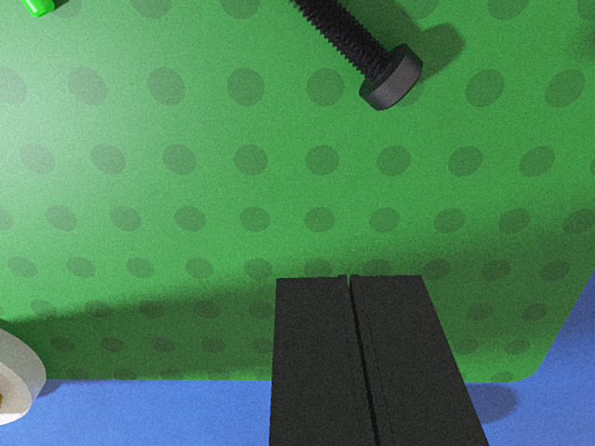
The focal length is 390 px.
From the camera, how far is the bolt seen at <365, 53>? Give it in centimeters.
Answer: 13.1 cm
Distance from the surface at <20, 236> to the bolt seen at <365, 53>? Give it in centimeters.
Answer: 18.5 cm
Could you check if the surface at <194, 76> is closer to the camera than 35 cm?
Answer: yes
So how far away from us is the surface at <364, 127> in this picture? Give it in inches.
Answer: 6.4 in
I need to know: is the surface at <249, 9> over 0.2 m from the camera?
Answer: no
